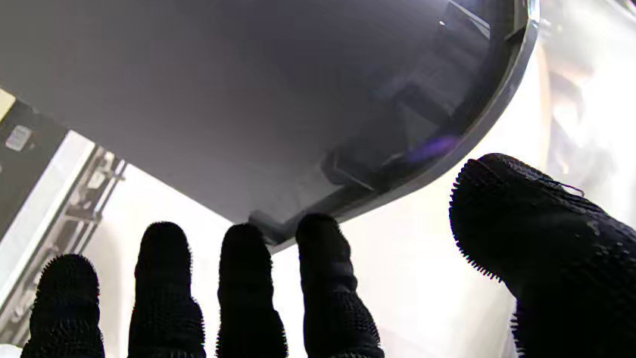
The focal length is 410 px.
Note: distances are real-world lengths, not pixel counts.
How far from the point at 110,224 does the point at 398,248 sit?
1.142 feet

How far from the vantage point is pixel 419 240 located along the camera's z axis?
56.3 centimetres

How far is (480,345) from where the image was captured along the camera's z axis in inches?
22.10

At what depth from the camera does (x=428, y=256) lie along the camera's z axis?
0.562m

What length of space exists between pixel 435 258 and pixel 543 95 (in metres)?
0.386

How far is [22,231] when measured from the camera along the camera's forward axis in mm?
395

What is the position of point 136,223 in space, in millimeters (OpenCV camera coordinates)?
(-200, 49, 441)

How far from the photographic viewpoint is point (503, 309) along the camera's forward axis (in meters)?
0.594

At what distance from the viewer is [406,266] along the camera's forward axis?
0.543 m

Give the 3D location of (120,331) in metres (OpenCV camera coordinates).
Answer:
(-0.200, 0.155, 0.406)

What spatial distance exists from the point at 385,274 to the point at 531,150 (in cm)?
34.2

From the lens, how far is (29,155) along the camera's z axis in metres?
0.419

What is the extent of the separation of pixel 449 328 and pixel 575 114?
0.476 m

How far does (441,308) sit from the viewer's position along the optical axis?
1.800 feet

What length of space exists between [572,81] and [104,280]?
2.765 feet

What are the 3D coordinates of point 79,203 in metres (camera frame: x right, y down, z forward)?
(-0.257, 0.026, 0.426)

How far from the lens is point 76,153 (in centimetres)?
44.0
